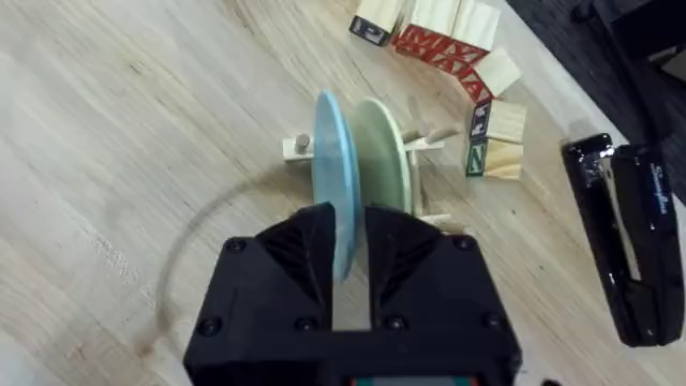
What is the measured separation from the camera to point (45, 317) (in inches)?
10.92

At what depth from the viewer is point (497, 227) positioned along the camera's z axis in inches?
12.97

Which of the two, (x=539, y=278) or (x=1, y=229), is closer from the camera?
(x=1, y=229)

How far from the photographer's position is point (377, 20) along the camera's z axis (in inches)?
11.26

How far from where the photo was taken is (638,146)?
0.286 meters

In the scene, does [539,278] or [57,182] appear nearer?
[57,182]

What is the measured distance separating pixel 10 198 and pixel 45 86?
8.3 centimetres

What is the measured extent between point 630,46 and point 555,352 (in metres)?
1.244

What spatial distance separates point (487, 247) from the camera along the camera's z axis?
1.076ft

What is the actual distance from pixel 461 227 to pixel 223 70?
0.731 ft

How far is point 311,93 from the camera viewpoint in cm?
30.8

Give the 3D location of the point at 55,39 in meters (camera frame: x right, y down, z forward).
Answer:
(-0.210, -0.107, 0.281)

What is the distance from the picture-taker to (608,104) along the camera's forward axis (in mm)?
1313

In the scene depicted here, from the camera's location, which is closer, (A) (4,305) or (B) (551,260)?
(A) (4,305)

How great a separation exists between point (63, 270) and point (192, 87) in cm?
16.1

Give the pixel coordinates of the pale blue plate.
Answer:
[334,177]

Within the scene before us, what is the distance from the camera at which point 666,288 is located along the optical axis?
0.298 meters

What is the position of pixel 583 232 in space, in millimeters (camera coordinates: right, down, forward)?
(206, 39, 342)
